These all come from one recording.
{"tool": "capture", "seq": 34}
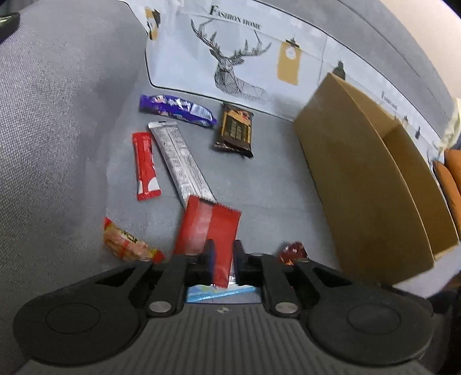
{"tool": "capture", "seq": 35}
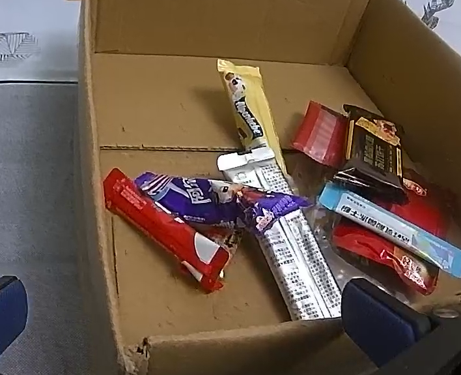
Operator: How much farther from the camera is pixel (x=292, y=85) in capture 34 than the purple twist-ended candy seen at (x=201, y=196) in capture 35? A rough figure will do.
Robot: 17 cm
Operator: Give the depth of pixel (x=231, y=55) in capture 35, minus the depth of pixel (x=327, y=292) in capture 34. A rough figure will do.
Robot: 39 cm
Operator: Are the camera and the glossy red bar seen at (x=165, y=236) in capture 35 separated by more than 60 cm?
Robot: No
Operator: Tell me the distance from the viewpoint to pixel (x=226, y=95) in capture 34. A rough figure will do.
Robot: 37 cm
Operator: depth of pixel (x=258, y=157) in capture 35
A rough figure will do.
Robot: 32 cm
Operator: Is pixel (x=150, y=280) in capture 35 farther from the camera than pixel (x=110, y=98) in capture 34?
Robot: Yes
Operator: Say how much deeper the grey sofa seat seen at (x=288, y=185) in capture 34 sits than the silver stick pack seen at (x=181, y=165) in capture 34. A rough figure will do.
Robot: 6 cm
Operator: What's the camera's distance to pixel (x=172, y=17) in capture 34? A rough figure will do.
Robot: 33 cm
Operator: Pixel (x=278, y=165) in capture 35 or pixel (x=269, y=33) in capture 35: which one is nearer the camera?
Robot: Pixel (x=278, y=165) in capture 35
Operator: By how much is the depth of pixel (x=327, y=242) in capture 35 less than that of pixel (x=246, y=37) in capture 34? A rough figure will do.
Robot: 9 cm
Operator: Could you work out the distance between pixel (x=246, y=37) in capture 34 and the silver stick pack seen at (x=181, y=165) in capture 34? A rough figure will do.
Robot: 37 cm
